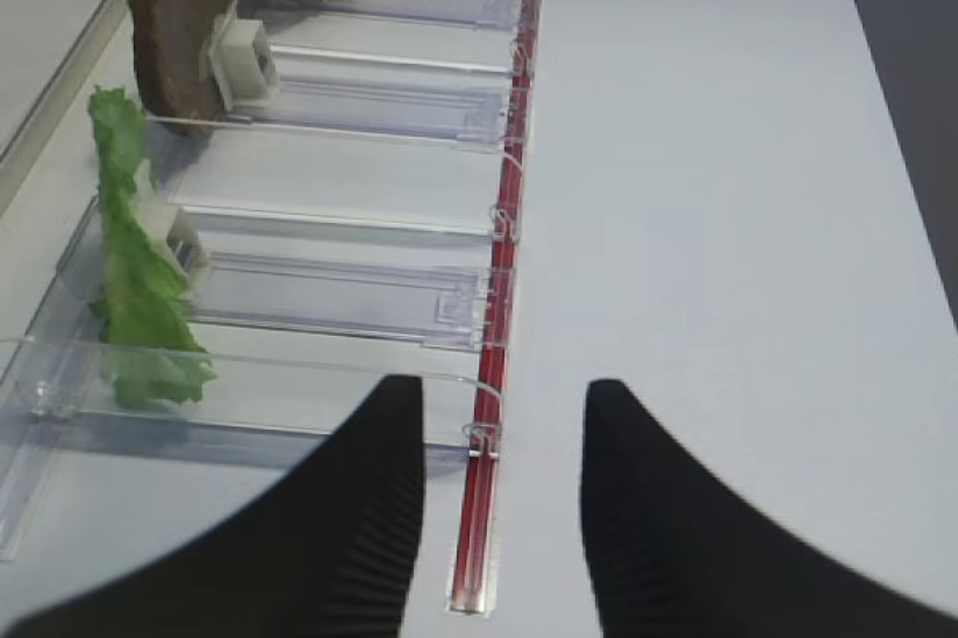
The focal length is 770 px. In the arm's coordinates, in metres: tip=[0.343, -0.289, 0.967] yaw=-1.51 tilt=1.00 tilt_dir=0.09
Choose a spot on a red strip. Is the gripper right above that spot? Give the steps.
Red strip: at (495, 377)
Spot straight below the gripper: (525, 628)
Error right in the image ≈ -0.011 m
Error up in the image ≈ 0.092 m
Image right, in the arm's axes = (cos(yaw), sin(yaw)) = (cos(-1.51), sin(-1.51)) = (0.061, -0.998)
Image up, in the arm's axes = (-sin(yaw), cos(yaw)) = (0.998, 0.061)
Move = error right × image right + error up × image up = -0.011 × (0.061, -0.998) + 0.092 × (0.998, 0.061) = (0.091, 0.017) m
Goal = tip + move = (0.343, -0.289) + (0.091, 0.017) = (0.434, -0.272) m
Length of the move = √(0.091² + 0.017²) = 0.093 m
Lined up (within 0.02 m)? 0.093 ≥ 0.02, so no
